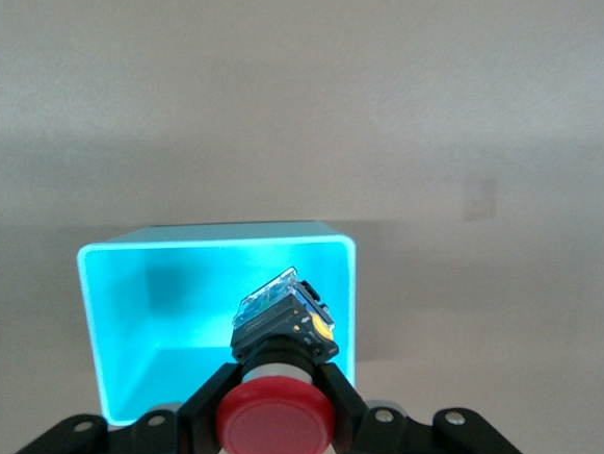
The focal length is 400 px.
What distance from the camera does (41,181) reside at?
26.5cm

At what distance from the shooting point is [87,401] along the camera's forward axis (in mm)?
303

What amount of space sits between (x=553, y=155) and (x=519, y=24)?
0.301 feet

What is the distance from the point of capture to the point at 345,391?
0.13m

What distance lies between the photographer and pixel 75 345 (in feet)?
0.96

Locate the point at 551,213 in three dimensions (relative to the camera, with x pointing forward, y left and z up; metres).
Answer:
(0.291, -0.183, 0.010)

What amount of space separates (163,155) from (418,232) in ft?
0.60

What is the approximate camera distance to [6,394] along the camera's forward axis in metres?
0.30

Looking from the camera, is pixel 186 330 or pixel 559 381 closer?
pixel 186 330

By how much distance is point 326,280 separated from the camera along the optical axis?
277 mm

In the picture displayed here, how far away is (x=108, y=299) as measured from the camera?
0.23 m

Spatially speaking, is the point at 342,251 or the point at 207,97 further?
the point at 207,97

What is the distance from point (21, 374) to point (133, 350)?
0.347ft

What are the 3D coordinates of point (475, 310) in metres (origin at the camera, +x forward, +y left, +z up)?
(0.305, -0.133, -0.064)

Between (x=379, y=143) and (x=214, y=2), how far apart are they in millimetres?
136

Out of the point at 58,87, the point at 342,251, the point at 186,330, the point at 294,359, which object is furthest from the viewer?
the point at 186,330

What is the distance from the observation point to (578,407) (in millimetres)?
331

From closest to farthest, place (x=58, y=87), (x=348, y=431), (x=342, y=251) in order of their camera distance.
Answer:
(x=348, y=431)
(x=342, y=251)
(x=58, y=87)

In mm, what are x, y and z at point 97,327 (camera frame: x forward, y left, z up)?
(217, 111, -54)

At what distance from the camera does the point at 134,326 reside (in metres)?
0.26

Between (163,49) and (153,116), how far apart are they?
4.1 cm

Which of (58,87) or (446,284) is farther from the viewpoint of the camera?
(446,284)

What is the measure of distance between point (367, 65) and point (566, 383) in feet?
0.98
